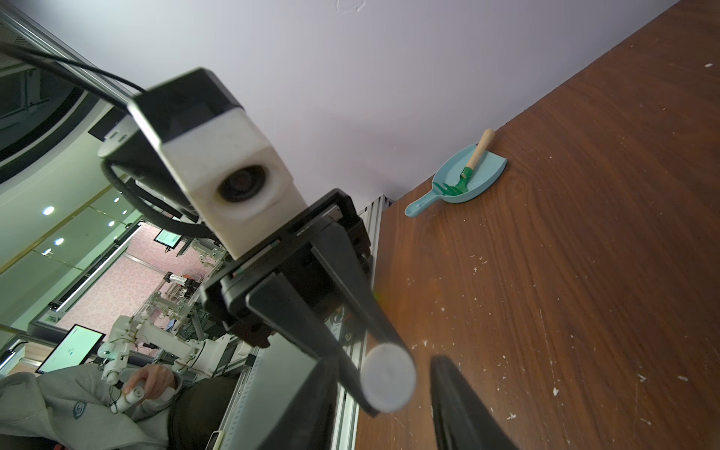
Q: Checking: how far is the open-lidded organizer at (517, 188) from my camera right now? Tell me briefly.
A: I can't find the open-lidded organizer in this picture.
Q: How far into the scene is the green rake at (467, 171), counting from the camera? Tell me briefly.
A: About 499 mm from the camera.
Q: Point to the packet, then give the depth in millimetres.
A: I can't find the packet in this picture.
